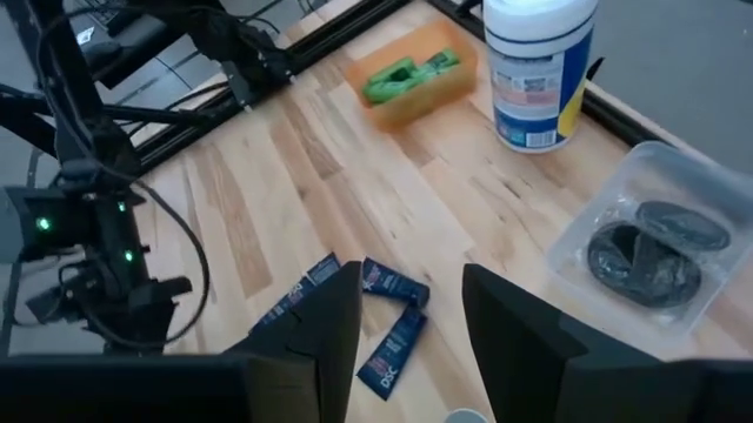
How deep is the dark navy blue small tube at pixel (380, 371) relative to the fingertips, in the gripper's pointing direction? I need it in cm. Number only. 24.4
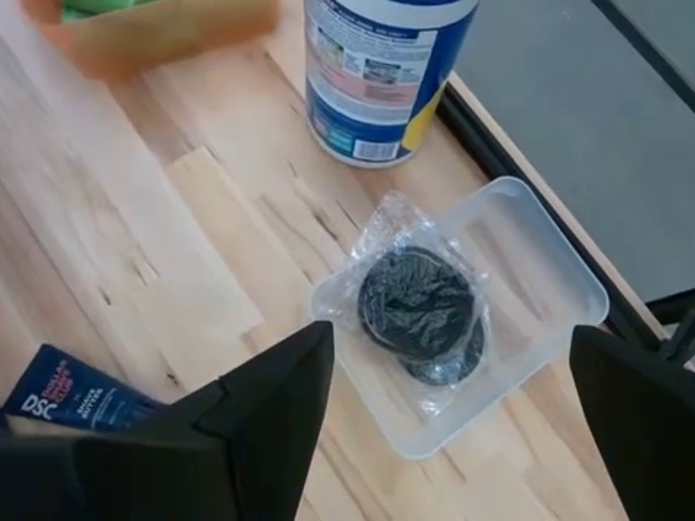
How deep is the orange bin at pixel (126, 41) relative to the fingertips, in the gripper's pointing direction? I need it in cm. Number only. 29.7
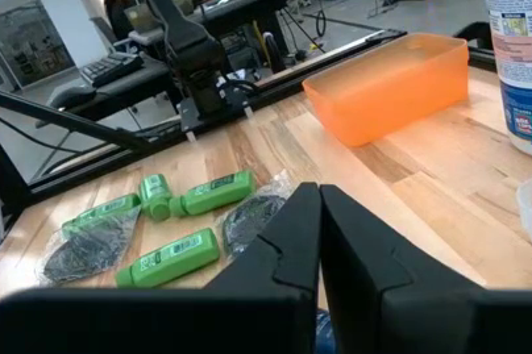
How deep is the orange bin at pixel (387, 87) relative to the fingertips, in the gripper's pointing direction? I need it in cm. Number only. 36.1
